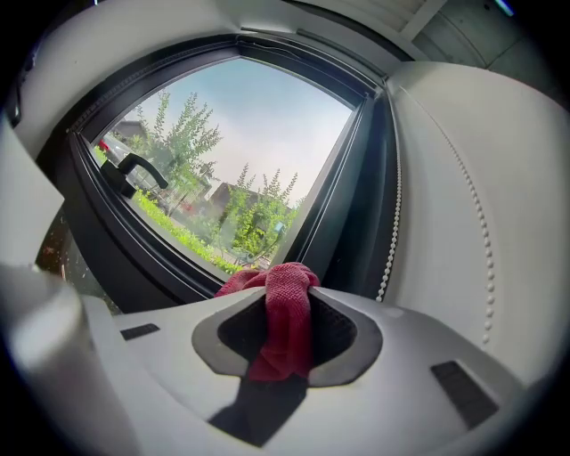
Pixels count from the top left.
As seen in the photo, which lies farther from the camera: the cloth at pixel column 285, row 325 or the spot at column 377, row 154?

the spot at column 377, row 154

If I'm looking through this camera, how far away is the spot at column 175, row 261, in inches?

4.5 inches

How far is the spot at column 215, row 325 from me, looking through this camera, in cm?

4.9 centimetres

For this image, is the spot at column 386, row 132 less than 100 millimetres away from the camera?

no

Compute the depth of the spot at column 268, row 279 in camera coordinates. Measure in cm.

9.3 centimetres

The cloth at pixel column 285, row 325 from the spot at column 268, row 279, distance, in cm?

3.4 centimetres

